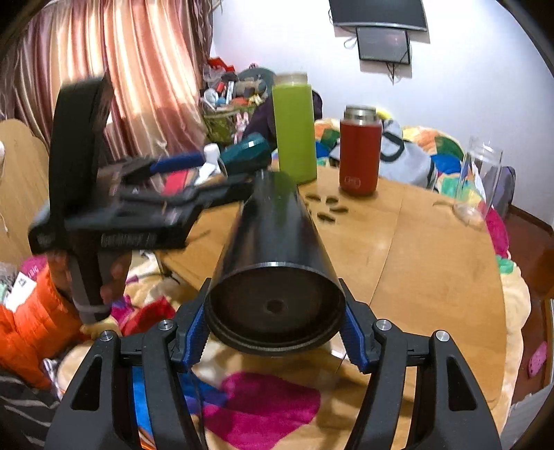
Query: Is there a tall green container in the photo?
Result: Yes, there is.
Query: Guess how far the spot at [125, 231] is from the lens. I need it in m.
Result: 0.090 metres
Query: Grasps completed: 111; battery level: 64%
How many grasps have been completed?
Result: 111 grasps
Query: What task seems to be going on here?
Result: Handling a dark object with a gripper
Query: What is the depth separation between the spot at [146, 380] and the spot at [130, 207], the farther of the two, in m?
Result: 0.056 metres
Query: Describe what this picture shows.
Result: A black gripper is by a dark, rounded object in front of a wooden table that has a green container, a red container and a clear glass vessel on it, with colourful patterned fabric around.
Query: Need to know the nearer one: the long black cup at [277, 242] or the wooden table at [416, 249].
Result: the long black cup
